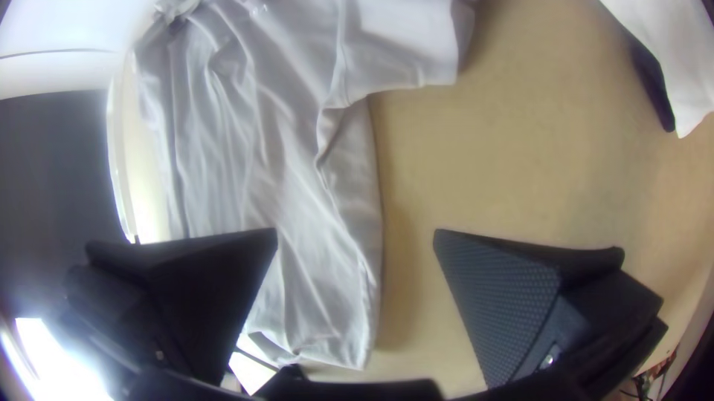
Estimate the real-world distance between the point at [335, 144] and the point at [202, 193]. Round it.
Between the point at [335, 144] and the point at [202, 193], the distance is 23 cm.

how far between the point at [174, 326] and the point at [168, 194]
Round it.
The distance of the point at [174, 326] from the point at [168, 194] is about 43 cm.

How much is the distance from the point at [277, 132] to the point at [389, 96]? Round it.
Straight-line distance, the point at [277, 132] to the point at [389, 96]: 10 cm.

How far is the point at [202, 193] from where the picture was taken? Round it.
The distance from the camera to the point at [202, 193] is 30 cm.

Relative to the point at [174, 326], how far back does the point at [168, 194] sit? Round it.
The difference in camera distance, the point at [168, 194] minus the point at [174, 326], is 32 cm.

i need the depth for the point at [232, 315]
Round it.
The camera is separated from the point at [232, 315] by 7 cm.

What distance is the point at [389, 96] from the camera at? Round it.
From where the picture was taken, the point at [389, 96] is about 18 cm away.

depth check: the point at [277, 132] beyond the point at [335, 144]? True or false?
True

